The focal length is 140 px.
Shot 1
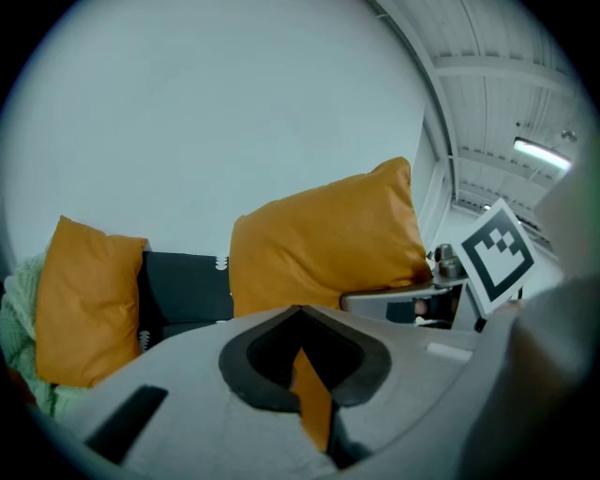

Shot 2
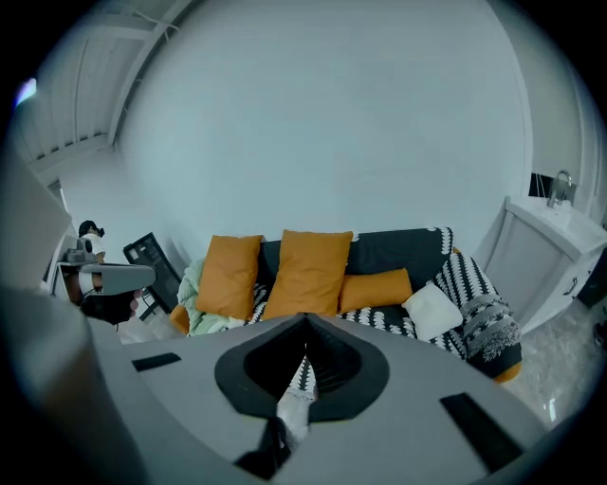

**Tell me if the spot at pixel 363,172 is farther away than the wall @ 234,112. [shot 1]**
Yes.

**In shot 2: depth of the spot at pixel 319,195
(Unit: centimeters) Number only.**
69.6

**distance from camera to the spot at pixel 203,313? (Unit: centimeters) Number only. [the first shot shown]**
53.5

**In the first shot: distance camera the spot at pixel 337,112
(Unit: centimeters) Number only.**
55.4

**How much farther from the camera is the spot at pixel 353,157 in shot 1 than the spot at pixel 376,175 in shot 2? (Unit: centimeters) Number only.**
14.1

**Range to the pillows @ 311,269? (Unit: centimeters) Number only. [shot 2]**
61.3

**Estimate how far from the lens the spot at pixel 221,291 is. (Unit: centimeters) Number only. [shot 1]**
57.2

